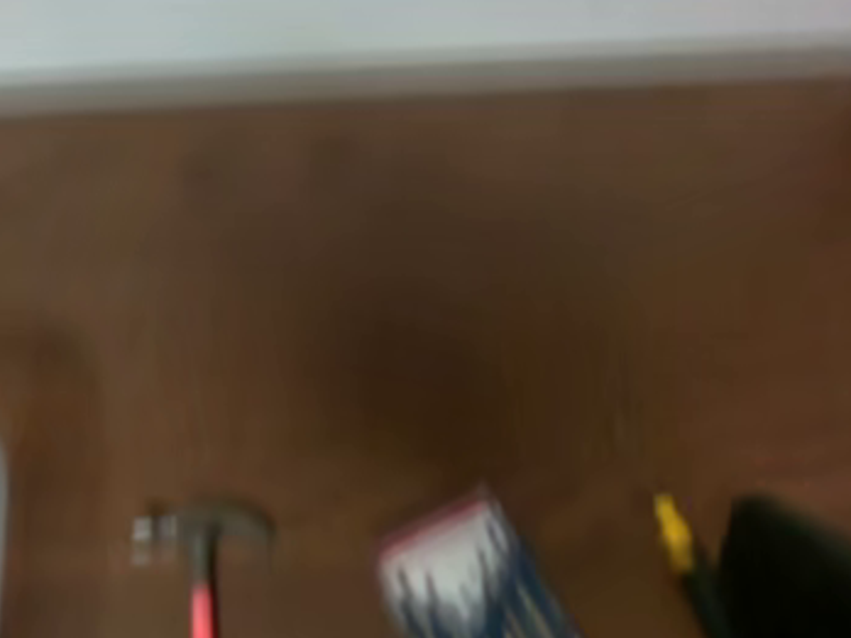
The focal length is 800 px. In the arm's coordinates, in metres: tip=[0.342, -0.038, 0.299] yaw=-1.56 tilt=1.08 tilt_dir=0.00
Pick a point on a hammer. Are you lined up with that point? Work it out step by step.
Hammer: pixel (211, 519)
Going straight down, the gripper lands: below the image
Gap right in the image ≈ -0.056 m
Gap up in the image ≈ 0.112 m
Image right, in the arm's axes = (cos(yaw), sin(yaw)) = (cos(-1.56), sin(-1.56)) = (0.011, -1.000)
Image up, in the arm's axes = (-sin(yaw), cos(yaw)) = (1.000, 0.011)
Move = gap right × image right + gap up × image up = -0.056 × (0.011, -1.000) + 0.112 × (1.000, 0.011) = (0.111, 0.057) m
Target = tip + move = (0.342, -0.038) + (0.111, 0.057) = (0.453, 0.019) m
Distance to move = √(0.111² + 0.057²) = 0.125 m
Lined up (within 0.02 m)? 0.125 ≥ 0.02, so no
